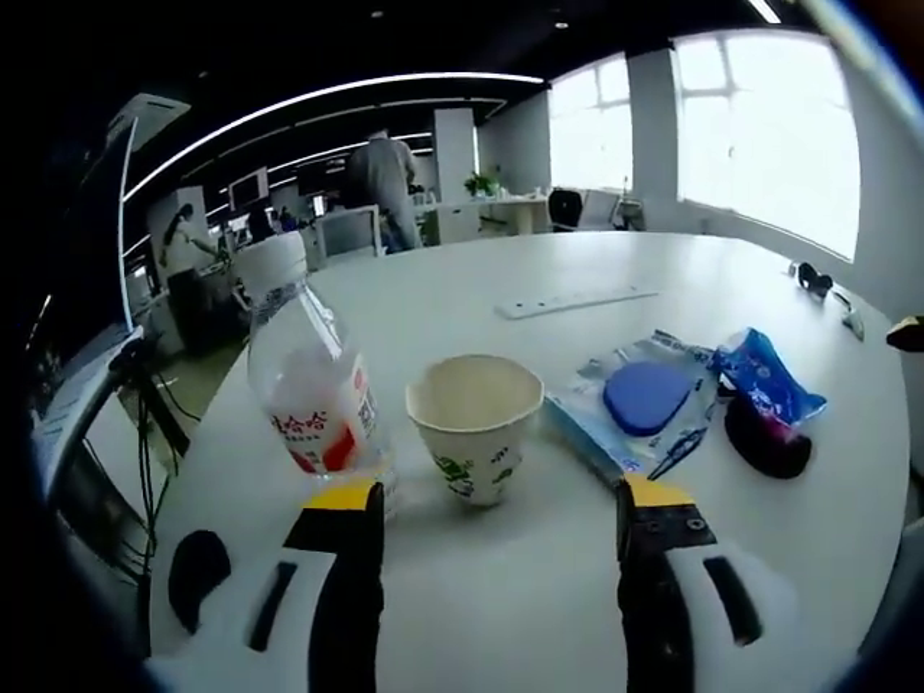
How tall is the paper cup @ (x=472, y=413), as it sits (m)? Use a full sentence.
The paper cup @ (x=472, y=413) stands 0.081m high.

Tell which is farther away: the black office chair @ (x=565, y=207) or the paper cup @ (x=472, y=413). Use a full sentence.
Between the black office chair @ (x=565, y=207) and the paper cup @ (x=472, y=413), the greater distance from the camera belongs to the black office chair.

